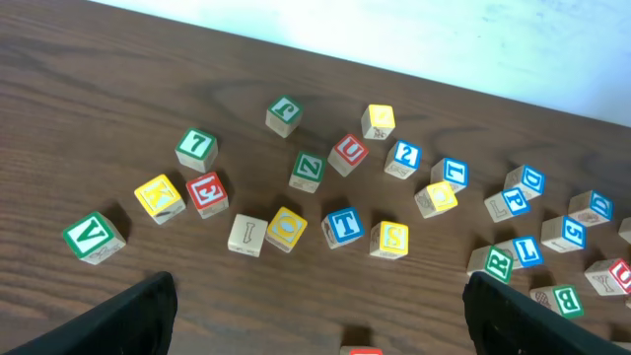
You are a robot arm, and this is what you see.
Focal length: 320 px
finger-to-block located at (95,241) gap - 24.8 centimetres.
finger-to-yellow cube located at (286,228) gap - 20.7 centimetres.
